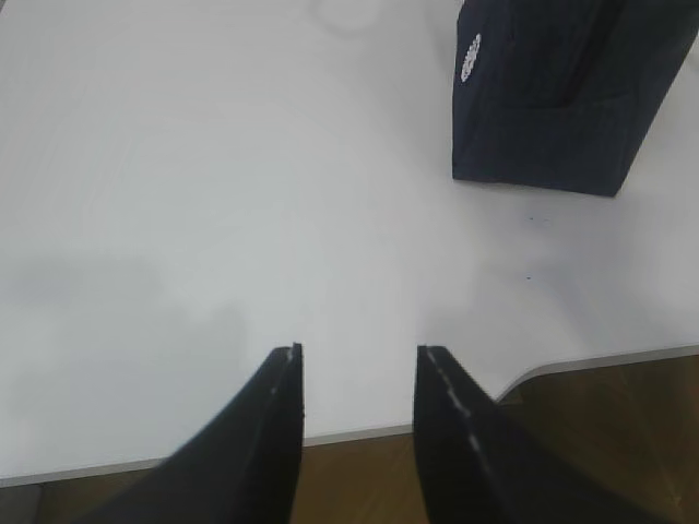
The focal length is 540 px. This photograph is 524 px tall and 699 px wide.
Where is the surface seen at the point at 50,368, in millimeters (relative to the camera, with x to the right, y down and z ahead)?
(-199, 82, 361)

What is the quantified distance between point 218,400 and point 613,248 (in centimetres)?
29.4

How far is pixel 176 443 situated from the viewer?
0.325 m

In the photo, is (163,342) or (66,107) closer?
(163,342)

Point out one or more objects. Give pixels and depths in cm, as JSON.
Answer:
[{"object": "bag", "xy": [556, 99], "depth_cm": 33.6}]

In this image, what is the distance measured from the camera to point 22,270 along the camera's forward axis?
413 mm

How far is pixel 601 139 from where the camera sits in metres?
0.365

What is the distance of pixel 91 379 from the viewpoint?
35.4 centimetres

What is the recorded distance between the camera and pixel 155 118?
50.5 cm

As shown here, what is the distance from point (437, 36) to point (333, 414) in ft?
1.313

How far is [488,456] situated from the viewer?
0.248ft

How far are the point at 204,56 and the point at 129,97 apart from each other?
88 mm

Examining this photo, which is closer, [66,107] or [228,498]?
[228,498]

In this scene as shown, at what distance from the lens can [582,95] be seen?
1.091ft

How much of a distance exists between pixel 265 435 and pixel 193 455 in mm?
11

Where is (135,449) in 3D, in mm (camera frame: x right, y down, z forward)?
(-128, 122, 324)

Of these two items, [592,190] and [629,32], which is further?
[592,190]

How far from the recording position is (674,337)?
34.9cm
